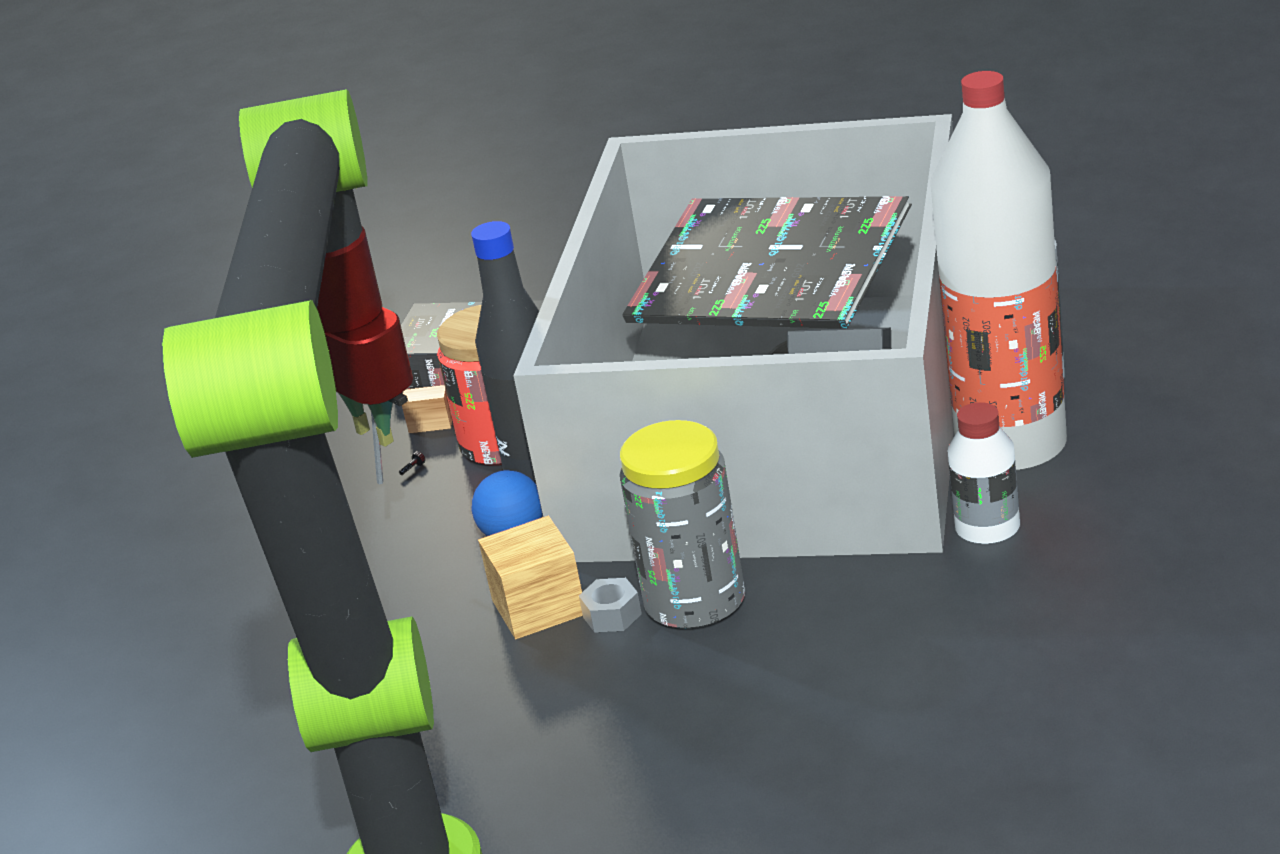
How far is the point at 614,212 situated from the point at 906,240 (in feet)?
0.851

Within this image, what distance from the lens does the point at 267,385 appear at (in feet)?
3.713

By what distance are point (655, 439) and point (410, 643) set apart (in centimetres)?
33.6

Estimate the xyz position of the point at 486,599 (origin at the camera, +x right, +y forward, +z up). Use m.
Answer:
(-0.117, 1.727, -0.131)

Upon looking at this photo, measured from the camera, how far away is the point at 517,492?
5.757 ft

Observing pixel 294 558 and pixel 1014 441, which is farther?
pixel 1014 441

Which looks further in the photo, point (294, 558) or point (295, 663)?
point (295, 663)

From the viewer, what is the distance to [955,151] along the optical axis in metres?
1.657

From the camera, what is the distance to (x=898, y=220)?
6.045 feet

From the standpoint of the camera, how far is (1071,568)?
1.648 m

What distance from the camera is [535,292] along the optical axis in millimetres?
2136

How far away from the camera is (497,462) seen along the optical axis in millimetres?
1878

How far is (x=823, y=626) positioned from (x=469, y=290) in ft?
2.173

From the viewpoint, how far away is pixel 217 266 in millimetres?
2288

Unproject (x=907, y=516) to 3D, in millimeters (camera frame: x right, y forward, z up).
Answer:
(198, 1676, -66)

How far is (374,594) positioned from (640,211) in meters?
0.786

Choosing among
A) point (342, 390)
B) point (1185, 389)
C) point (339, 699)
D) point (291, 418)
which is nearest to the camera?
point (291, 418)
